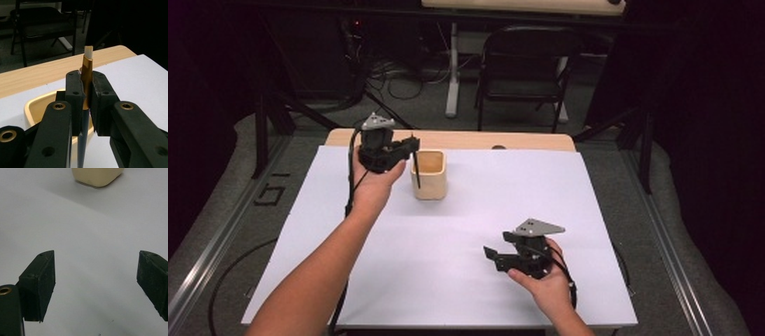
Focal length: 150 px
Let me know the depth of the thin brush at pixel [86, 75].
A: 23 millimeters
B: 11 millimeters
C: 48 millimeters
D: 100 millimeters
D
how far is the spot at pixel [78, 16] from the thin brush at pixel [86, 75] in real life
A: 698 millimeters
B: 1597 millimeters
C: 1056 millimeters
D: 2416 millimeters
D
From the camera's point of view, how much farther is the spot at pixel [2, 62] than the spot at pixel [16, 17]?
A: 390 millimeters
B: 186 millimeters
A
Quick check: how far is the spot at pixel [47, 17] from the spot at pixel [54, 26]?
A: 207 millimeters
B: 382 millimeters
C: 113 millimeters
C
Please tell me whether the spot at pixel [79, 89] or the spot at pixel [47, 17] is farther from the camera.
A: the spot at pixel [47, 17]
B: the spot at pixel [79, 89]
A
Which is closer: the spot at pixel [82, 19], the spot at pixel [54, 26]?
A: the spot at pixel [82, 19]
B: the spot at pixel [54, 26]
B
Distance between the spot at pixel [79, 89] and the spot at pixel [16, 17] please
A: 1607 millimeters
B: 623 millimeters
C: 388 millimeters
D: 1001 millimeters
D
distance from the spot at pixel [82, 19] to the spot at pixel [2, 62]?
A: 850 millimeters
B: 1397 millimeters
B
